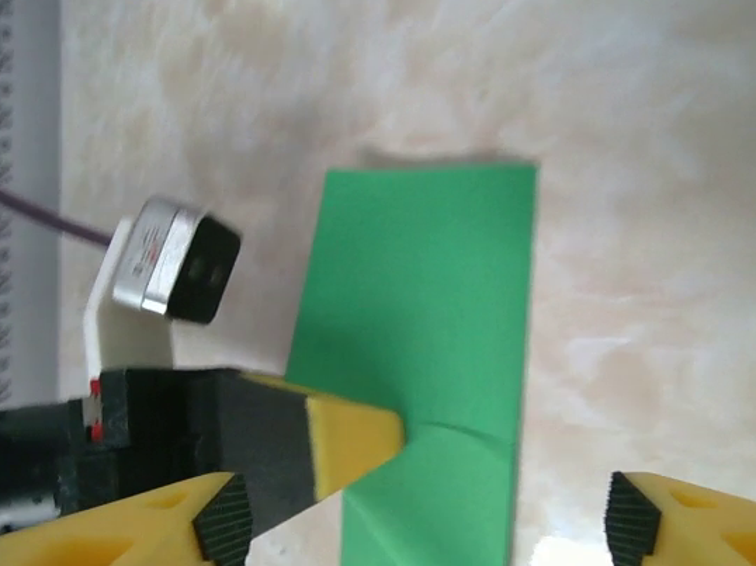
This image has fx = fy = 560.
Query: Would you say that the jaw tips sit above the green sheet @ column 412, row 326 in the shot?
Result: No.
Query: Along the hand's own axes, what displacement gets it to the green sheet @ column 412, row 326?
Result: Left: 0.6 cm, down: 3.8 cm, forward: 12.7 cm.
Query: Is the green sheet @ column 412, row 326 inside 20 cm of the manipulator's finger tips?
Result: Yes.
